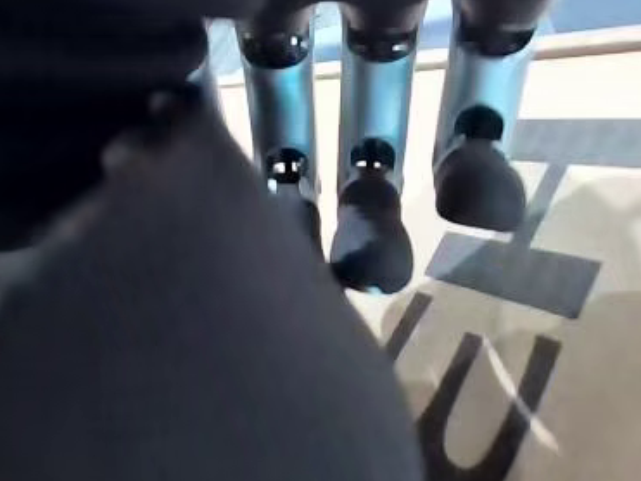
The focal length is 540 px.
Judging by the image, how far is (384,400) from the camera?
78mm

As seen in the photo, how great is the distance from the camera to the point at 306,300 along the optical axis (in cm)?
7.2

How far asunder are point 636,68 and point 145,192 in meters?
0.14

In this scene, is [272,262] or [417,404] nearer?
[272,262]

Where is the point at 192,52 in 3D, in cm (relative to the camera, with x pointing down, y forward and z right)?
(-2.3, 6.6, -1.6)

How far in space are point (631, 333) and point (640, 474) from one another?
0.03m

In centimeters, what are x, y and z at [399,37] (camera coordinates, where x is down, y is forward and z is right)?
(-3.8, 10.3, 1.5)

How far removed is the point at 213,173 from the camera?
66 millimetres

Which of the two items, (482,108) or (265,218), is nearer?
(265,218)

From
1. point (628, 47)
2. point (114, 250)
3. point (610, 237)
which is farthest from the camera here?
point (628, 47)

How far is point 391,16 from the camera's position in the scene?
3.57 inches

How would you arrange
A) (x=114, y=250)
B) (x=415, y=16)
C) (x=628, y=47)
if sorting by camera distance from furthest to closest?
(x=628, y=47), (x=415, y=16), (x=114, y=250)

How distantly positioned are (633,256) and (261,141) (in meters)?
0.08

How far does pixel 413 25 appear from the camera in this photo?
0.332ft

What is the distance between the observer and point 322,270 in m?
0.08

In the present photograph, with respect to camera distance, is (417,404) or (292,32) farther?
(417,404)

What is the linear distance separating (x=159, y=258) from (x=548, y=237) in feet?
0.38

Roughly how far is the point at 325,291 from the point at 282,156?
5.2 centimetres

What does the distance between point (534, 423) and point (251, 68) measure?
0.09 meters

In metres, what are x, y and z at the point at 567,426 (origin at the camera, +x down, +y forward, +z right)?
(0.037, 0.111, 0.048)

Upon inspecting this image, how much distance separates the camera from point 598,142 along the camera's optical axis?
143mm

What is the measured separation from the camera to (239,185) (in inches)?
2.72

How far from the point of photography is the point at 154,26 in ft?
0.20
